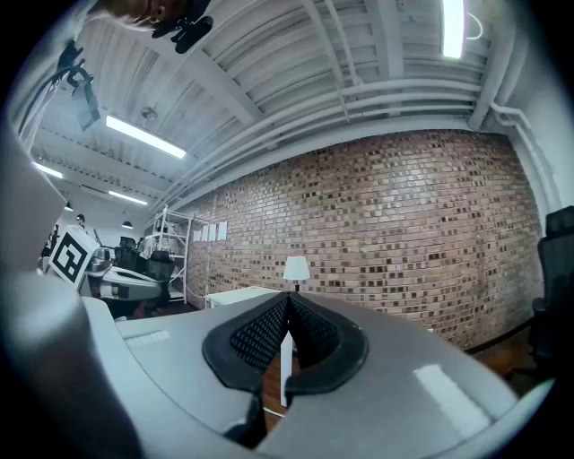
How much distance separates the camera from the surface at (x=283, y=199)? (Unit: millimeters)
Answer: 1593 mm.
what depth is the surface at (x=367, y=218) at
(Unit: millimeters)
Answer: 1124 mm.
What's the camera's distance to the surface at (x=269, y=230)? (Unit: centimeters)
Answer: 159.7 cm.
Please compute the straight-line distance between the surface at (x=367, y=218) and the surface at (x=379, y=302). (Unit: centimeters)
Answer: 74.9 cm.
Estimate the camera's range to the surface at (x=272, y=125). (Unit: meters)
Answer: 1.677 m.
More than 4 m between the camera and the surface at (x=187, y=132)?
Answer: No.
